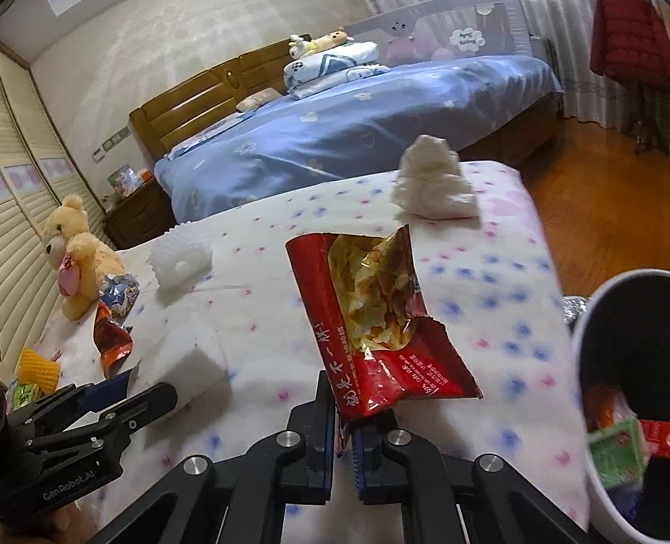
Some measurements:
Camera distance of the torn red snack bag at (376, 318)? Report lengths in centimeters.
Depth: 9.6 centimeters.
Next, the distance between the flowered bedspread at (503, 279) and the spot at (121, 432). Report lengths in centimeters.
It comes to 22.9 centimeters.
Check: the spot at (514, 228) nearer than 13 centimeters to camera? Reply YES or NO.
NO.
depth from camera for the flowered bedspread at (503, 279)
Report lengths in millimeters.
163 millimeters, roughly.
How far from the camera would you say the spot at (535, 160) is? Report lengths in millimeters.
I'd estimate 1170 millimeters.
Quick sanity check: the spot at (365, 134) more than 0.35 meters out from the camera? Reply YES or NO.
YES.
